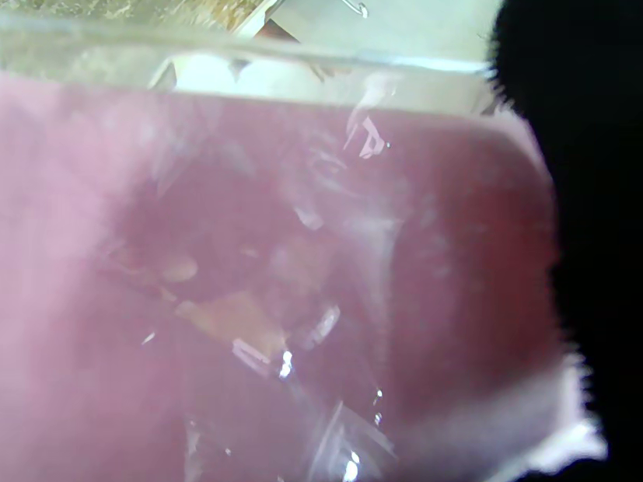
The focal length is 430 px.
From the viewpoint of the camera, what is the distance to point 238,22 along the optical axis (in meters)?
0.531

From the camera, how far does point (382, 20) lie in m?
0.811

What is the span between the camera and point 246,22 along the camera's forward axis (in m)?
0.561

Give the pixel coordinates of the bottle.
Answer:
(202, 281)

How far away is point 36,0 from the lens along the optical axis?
0.677ft

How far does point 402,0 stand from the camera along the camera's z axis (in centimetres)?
83.0

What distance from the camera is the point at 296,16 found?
2.523 feet

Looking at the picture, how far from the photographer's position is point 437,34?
2.699ft
